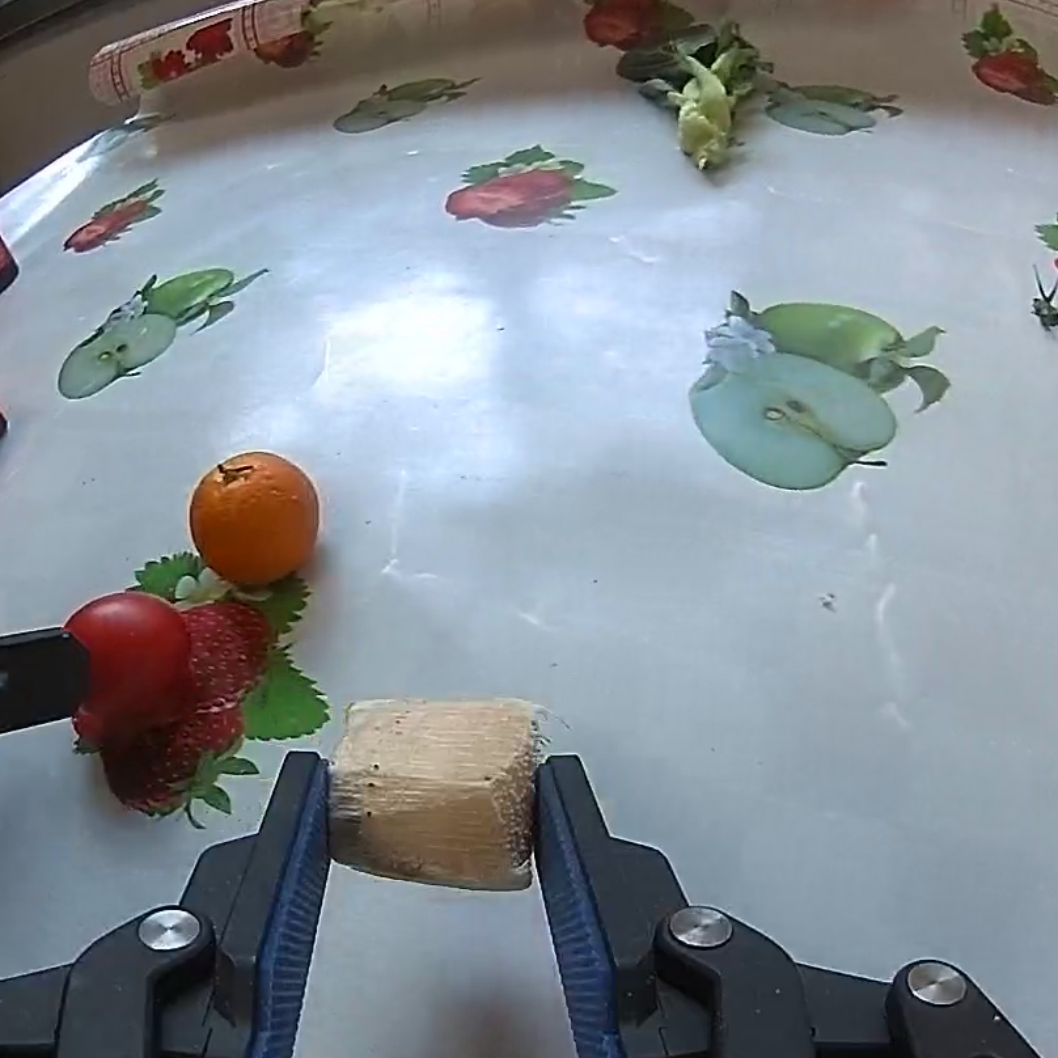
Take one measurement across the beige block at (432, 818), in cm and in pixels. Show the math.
Real span ≈ 2.9 cm
Endpoints: (428, 884), (440, 700)
Span in the image = √((440 - 428)² + (884 - 700)²) = 184 px
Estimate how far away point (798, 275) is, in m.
0.250
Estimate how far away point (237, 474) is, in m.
0.198
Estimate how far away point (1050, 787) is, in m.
0.126
